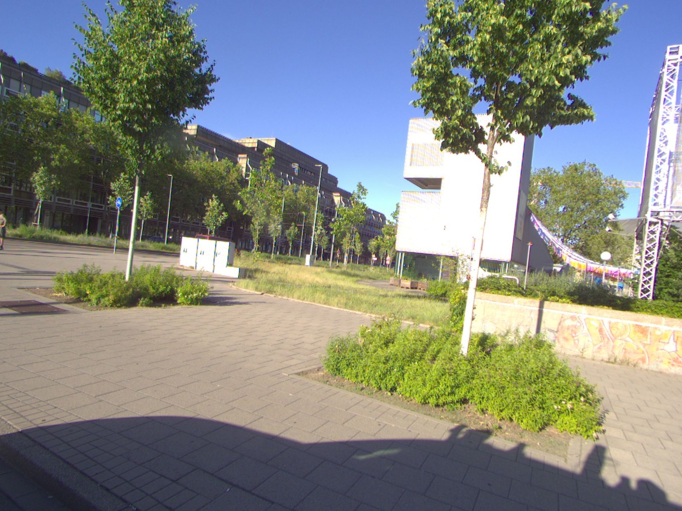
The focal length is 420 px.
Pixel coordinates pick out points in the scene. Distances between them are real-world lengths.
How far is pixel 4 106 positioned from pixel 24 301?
55403 mm

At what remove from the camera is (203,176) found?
74611 mm

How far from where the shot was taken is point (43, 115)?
50984 mm

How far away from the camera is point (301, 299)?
11.5m

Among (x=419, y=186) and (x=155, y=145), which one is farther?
(x=419, y=186)

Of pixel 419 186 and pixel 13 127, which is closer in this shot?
pixel 419 186

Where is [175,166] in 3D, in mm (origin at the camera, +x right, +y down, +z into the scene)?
(-3535, -1840, 9224)

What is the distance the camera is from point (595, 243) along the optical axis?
6324 centimetres

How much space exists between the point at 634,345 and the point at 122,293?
364 inches

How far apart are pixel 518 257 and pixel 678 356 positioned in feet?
91.6

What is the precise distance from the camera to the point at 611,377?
20.7 ft

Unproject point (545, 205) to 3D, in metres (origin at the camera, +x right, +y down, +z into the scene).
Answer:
(36.42, -8.45, 73.60)

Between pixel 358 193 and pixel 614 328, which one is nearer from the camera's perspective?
pixel 614 328

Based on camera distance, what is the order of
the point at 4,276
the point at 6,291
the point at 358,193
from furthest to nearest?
1. the point at 358,193
2. the point at 4,276
3. the point at 6,291

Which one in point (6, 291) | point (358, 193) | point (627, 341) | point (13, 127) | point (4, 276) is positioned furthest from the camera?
point (13, 127)

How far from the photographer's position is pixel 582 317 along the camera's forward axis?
775 centimetres

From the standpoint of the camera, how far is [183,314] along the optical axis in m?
7.66

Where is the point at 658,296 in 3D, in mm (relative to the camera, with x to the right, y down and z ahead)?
(10622, 1323, 13631)

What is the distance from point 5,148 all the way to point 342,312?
184 feet

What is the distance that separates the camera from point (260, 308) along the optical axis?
9.31m

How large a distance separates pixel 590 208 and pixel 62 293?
238 feet

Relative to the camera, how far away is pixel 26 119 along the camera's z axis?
59824 mm

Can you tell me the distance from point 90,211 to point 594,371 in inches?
2938
